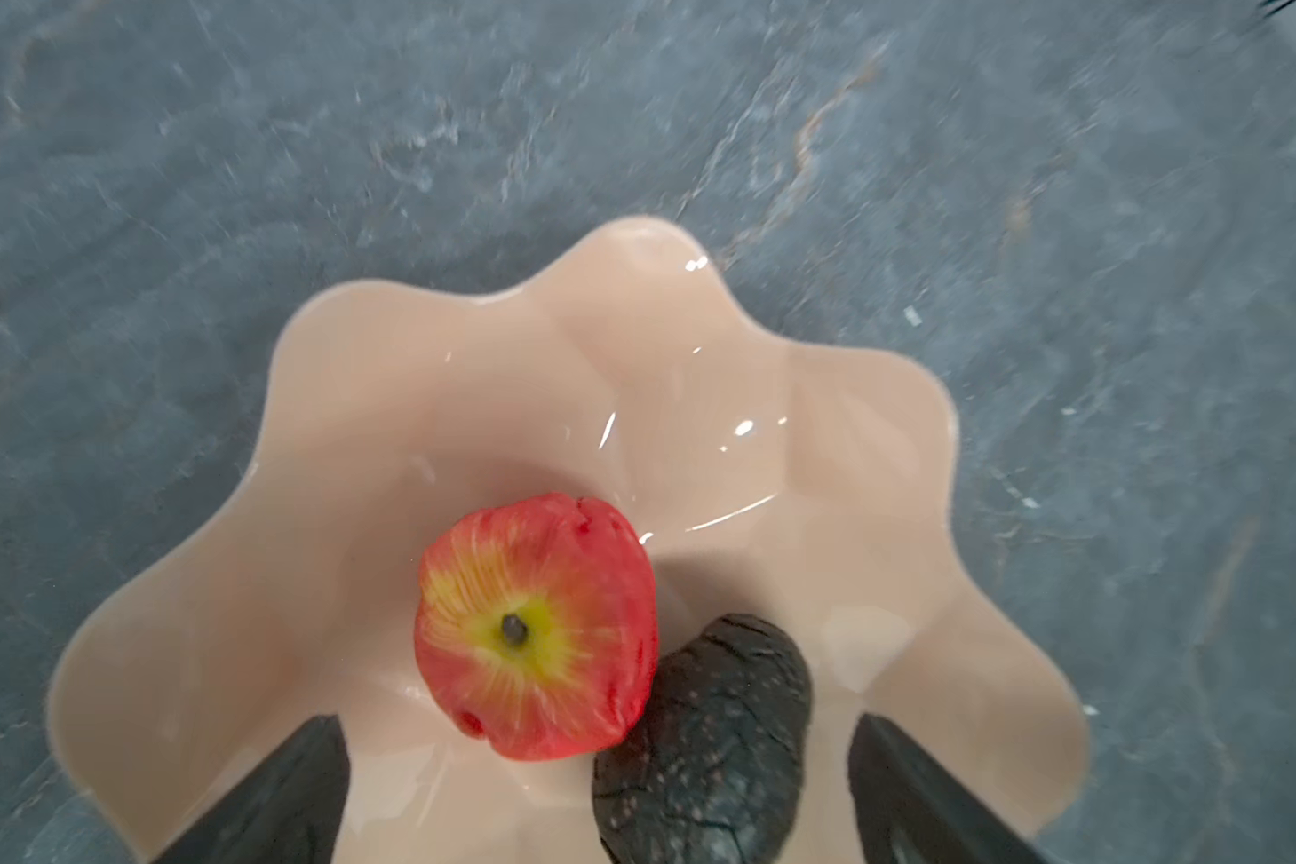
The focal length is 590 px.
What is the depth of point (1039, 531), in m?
0.254
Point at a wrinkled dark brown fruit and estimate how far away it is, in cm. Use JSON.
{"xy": [698, 784], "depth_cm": 15.1}
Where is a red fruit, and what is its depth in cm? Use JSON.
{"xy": [538, 636], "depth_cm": 14.4}
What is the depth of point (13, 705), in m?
0.182
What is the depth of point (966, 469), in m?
0.255
